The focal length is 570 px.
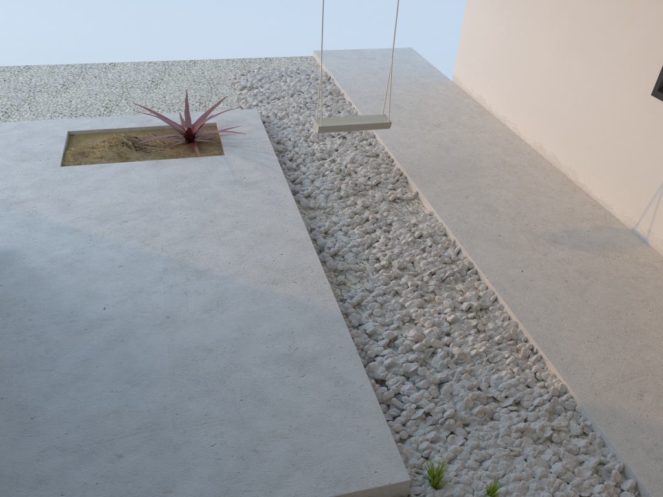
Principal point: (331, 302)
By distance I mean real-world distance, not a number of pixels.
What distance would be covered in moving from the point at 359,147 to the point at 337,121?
0.74 metres

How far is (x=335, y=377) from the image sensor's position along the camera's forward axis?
229cm

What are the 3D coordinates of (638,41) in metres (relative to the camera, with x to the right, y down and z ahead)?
(1.70, -1.44, 3.16)

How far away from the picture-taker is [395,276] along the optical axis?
9.84 ft

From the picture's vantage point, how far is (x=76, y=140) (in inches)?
154

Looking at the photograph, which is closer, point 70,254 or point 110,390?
point 110,390

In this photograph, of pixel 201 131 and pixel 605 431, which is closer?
pixel 605 431

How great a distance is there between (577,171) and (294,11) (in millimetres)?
7650

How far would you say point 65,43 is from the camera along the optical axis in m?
7.90

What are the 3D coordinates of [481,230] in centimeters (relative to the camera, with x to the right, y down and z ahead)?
(87, -42, 332)

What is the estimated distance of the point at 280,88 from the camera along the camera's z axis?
4992 mm

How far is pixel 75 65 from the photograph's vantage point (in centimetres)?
535

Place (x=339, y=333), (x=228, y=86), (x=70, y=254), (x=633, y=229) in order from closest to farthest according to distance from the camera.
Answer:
1. (x=339, y=333)
2. (x=70, y=254)
3. (x=633, y=229)
4. (x=228, y=86)

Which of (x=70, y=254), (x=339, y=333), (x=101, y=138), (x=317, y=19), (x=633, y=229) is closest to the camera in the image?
(x=339, y=333)

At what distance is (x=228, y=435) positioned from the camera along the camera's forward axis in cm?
206

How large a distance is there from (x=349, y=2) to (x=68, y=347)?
33.2 ft

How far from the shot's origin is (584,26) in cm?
354

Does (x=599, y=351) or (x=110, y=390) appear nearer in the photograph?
(x=110, y=390)

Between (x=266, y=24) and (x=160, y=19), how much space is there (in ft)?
5.53

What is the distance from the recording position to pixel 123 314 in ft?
8.30

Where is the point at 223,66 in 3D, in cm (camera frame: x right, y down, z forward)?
(-104, -228, 550)

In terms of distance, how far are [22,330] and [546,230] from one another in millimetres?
2784

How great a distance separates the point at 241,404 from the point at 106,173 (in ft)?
6.84
